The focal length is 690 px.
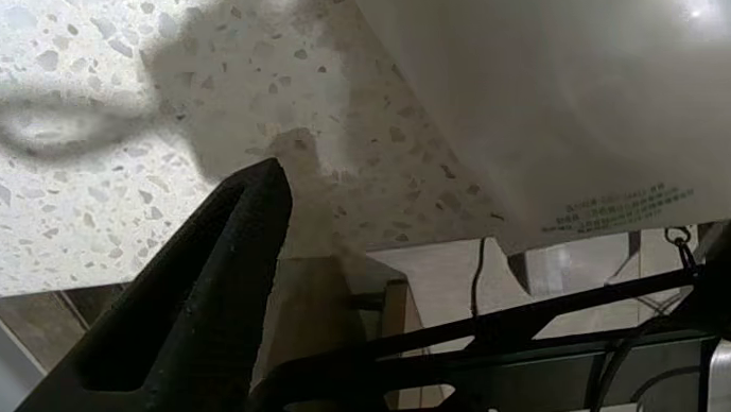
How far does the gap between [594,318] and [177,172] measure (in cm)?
21.0

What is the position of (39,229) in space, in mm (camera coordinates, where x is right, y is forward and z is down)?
(-77, 178, 6)

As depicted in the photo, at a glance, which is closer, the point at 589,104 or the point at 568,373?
the point at 589,104

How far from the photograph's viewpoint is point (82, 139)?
159mm

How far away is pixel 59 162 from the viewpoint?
0.537 feet

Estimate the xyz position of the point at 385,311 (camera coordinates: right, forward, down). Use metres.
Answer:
(0.042, 1.346, 0.206)

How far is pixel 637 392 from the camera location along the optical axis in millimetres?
304

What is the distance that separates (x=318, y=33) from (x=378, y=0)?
0.055 ft

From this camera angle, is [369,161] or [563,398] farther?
[563,398]

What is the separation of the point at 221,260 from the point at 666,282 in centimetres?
25.5

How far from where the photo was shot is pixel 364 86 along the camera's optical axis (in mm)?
143

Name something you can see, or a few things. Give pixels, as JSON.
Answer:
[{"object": "squarish clear packet", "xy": [574, 46]}]

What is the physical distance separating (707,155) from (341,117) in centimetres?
7.4

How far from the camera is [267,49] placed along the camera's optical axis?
14.1 centimetres

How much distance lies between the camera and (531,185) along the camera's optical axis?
0.129 meters

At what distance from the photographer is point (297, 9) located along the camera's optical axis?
5.30 inches

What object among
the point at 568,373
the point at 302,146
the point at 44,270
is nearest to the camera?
the point at 302,146

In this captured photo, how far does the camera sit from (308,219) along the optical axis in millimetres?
167
